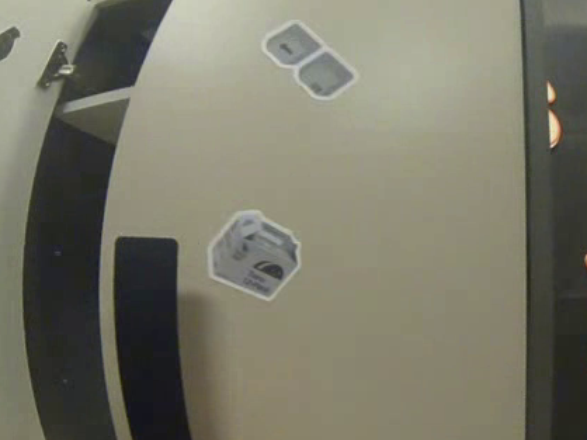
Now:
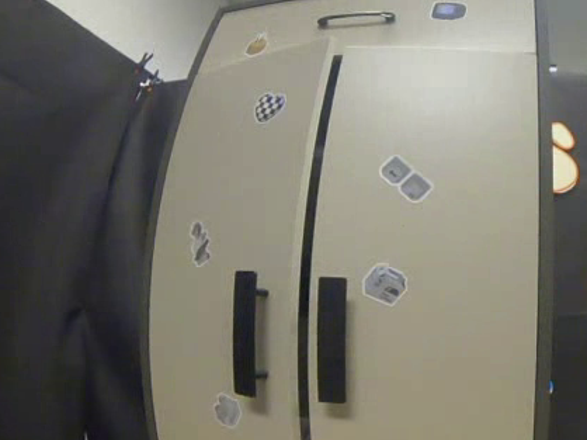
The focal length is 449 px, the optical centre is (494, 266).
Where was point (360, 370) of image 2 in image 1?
[234, 406]
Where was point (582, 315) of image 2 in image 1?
[574, 298]
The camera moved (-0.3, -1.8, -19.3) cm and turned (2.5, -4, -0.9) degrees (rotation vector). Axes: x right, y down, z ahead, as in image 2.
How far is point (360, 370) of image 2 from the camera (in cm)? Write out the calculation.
Match in image 1: (234, 406)
Lens distortion: too large to triangulate
Depth ≈ 40.8 cm
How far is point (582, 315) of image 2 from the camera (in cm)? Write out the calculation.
Match in image 1: (574, 298)
Lens distortion: too large to triangulate
Depth ≈ 108.0 cm
